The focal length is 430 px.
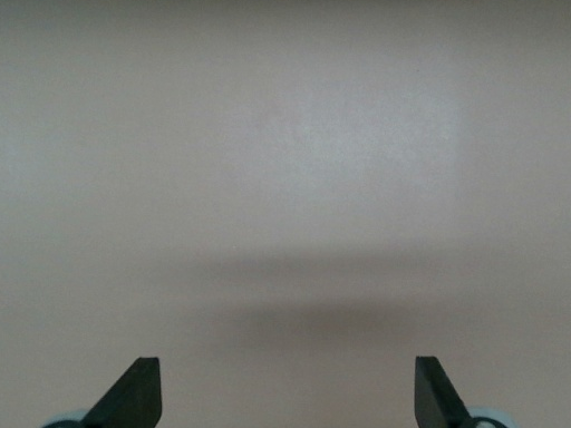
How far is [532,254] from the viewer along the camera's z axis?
1.628 feet

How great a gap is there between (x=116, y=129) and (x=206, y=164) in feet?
0.400

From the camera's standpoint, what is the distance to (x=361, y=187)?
1.691 feet

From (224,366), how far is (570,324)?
424mm

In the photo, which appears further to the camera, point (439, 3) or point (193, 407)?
point (193, 407)

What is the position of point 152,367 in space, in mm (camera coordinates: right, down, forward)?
(-45, 52, 151)

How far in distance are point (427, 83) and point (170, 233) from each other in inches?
14.28

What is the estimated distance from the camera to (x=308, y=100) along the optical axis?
517 millimetres

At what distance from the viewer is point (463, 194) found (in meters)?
0.502

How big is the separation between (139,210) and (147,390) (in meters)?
0.432

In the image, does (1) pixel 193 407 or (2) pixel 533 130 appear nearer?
(2) pixel 533 130

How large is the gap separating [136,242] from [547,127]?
0.517 meters

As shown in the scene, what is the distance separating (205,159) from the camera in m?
0.536

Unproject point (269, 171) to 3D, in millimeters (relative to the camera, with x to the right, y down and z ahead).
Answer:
(-19, -52, 527)

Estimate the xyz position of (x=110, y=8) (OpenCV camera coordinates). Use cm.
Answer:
(-21.5, -25.4, 53.9)

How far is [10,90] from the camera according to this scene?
1.838 ft

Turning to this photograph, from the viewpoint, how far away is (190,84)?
0.533 meters

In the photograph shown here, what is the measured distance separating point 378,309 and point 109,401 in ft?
1.422

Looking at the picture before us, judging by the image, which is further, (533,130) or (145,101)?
(145,101)

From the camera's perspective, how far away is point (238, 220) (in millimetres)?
536

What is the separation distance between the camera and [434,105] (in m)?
0.499
